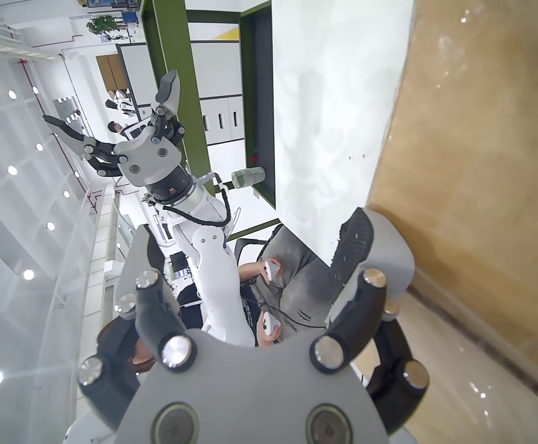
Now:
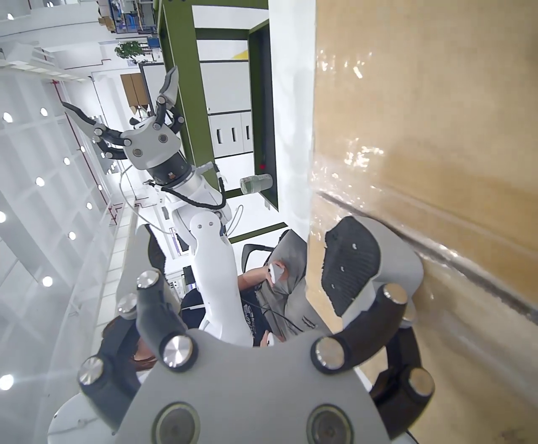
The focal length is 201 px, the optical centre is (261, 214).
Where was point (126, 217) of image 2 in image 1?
[107, 205]
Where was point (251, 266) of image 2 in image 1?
[244, 261]
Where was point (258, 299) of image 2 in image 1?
[254, 293]
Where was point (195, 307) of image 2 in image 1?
[190, 304]
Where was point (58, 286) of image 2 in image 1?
[40, 279]
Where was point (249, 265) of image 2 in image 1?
[242, 260]
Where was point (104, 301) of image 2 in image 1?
[89, 292]
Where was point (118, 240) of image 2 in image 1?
[100, 229]
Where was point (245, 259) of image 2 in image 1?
[238, 253]
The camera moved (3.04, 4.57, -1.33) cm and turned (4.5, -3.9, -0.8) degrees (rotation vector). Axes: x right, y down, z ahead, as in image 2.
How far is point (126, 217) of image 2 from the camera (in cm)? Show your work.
In image 1: (107, 205)
Lens distortion: small
Without the rotation = (107, 205) rotated by (-4.5, 3.9, 0.8) degrees = (128, 219)
Parallax in x = 128 - 126 = 2 px, too small to triangulate
Estimated depth ≈ 614.9 cm
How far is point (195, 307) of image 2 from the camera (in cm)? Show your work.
In image 1: (190, 304)
Lens distortion: small
Without the rotation = (190, 304) rotated by (-4.5, 3.9, 0.8) degrees = (201, 320)
Parallax in y = 320 - 307 = 13 px
Pixels from centre = 320 - 214 = 106 px
Depth = (focal length · move down - pixels from centre · move ahead) / parallax = (201 · 4.57 - 106 · (-1.33)) / 13 = (918.57 - (-140.98)) / 13 = 1059.55 / 13 = 81.5 cm
